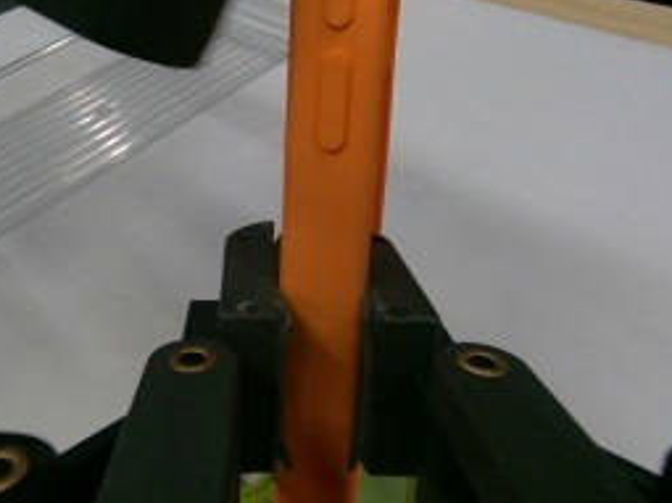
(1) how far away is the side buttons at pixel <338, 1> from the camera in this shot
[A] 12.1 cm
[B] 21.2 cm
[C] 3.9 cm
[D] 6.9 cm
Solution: D
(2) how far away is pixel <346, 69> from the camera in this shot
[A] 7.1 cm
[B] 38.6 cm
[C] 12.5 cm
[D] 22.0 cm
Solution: A
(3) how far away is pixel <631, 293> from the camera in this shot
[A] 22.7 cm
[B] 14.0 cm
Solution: A
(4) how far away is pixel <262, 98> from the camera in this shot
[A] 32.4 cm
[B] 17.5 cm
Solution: A
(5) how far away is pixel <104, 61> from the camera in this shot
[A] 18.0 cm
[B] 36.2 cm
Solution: B
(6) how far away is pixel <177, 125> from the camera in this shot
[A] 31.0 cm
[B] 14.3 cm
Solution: A
